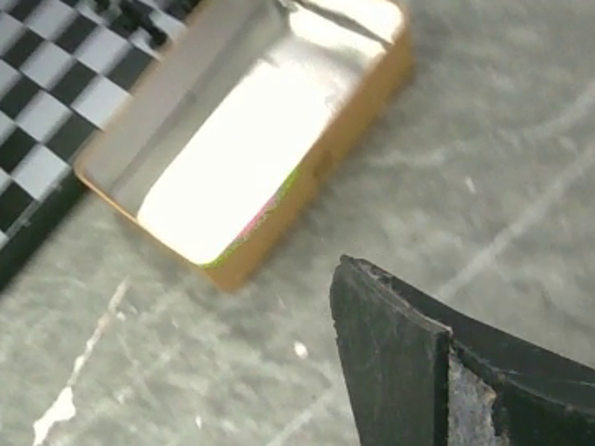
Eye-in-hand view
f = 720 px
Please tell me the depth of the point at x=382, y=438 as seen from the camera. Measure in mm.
roughly 125 millimetres
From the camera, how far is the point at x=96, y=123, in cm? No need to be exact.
roughly 47 centimetres
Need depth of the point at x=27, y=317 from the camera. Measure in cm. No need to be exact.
roughly 44 centimetres
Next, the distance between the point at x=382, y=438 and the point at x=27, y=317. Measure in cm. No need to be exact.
roughly 37 centimetres
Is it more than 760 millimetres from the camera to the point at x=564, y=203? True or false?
false
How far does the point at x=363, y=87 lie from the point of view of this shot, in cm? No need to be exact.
roughly 41 centimetres
